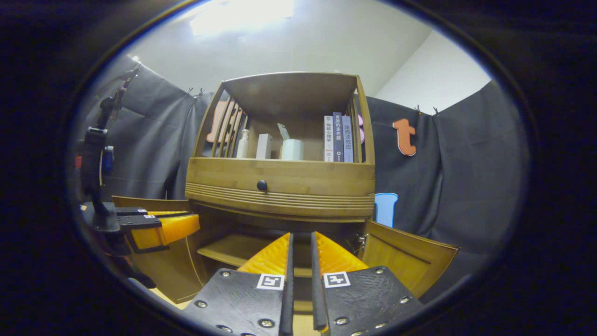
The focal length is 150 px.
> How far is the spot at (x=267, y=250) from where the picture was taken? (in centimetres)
The spot at (x=267, y=250) sits about 10.6 cm away.
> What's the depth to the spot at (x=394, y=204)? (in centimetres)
I'd estimate 84.9 cm.
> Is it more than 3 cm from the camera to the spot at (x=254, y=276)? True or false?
true
